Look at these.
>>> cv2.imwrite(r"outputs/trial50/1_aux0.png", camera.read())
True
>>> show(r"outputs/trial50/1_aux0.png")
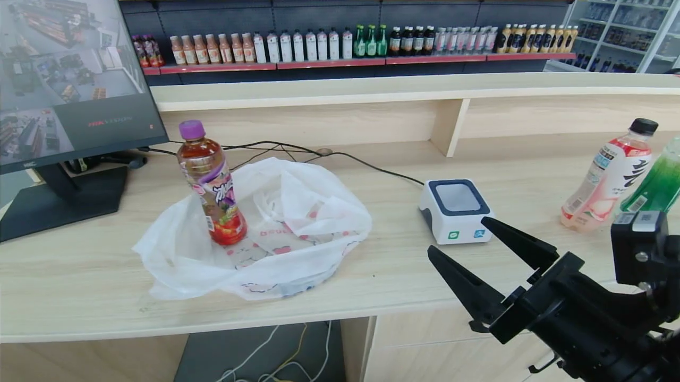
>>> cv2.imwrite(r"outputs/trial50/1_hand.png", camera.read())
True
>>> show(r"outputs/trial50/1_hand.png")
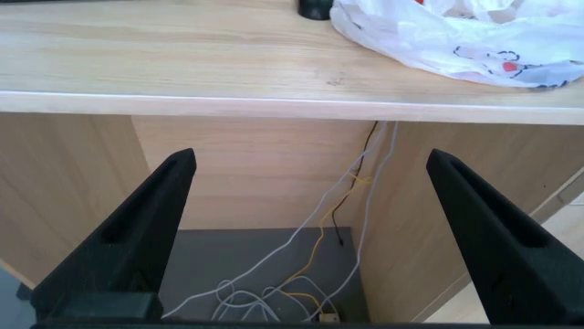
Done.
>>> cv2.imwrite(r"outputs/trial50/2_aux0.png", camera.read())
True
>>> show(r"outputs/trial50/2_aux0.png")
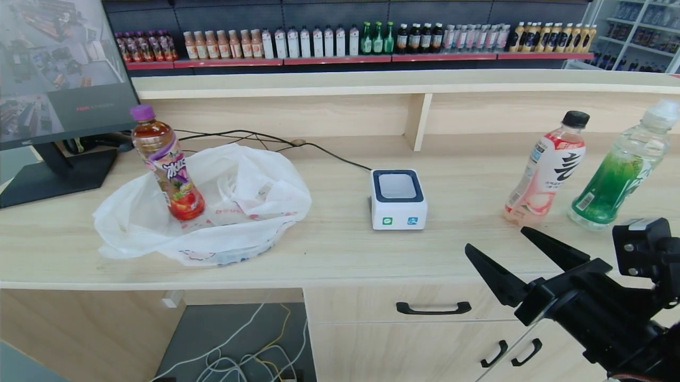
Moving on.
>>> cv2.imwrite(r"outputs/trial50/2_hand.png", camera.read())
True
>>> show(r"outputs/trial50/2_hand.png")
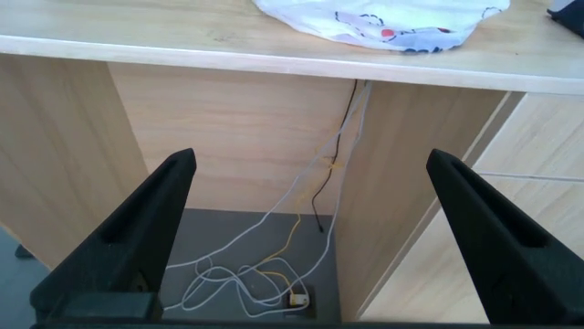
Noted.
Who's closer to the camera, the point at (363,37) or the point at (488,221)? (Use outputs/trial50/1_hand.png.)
The point at (488,221)
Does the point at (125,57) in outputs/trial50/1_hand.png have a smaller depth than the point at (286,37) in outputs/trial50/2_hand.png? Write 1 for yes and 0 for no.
1
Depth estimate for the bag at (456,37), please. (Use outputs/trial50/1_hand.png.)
280mm
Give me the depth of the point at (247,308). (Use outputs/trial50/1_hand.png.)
1022mm
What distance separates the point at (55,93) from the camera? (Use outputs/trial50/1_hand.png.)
233mm
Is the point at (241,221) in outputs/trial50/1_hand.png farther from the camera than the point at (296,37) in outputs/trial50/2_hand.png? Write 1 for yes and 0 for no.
1
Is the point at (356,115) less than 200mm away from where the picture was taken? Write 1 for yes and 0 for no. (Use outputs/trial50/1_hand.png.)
0
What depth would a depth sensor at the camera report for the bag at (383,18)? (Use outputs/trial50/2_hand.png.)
306mm
